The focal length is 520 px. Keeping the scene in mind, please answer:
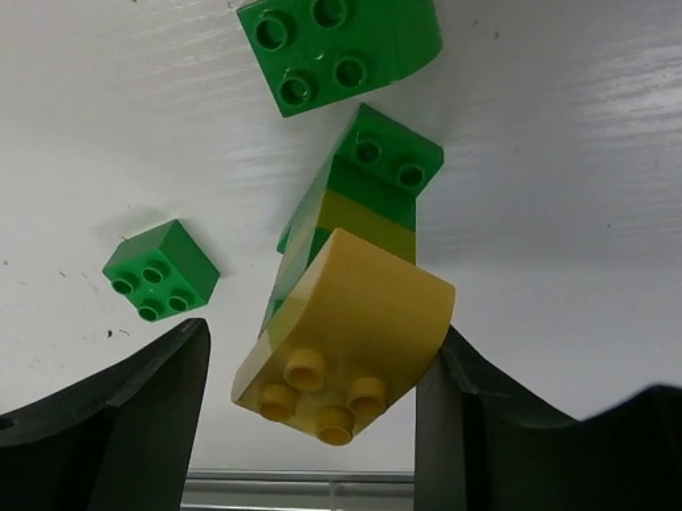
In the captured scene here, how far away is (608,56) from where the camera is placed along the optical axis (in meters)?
0.15

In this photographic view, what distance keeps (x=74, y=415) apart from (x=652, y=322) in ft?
0.69

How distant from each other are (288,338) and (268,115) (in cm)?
8.6

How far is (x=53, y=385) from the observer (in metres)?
0.29

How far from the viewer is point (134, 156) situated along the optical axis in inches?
7.36

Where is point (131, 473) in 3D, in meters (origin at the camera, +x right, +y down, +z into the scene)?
(-0.038, 0.039, 0.090)

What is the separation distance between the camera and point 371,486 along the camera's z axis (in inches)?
12.54

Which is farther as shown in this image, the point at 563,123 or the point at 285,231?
the point at 285,231

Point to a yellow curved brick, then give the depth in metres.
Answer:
(350,330), 0.115 metres

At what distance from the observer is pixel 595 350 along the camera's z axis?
0.732ft

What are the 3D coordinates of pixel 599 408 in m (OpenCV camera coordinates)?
(0.121, 0.072, 0.247)

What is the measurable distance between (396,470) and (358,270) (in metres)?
0.23

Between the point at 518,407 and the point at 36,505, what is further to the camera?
the point at 518,407

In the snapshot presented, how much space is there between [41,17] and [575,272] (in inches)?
7.95

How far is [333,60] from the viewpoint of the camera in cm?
13.9

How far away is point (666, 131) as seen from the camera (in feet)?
0.53

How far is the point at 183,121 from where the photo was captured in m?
0.18

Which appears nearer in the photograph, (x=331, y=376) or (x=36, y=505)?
(x=36, y=505)
